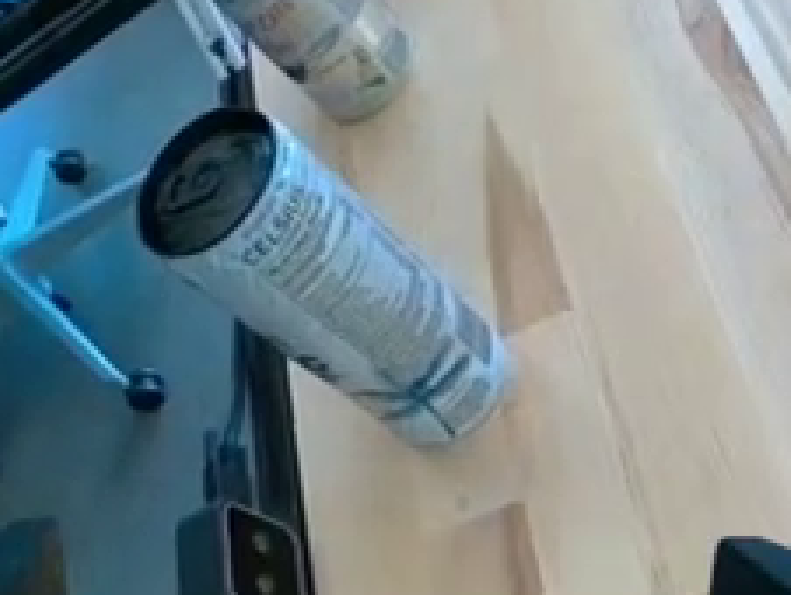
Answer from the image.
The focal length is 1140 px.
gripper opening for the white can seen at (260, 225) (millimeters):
53
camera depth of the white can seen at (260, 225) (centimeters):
34.4
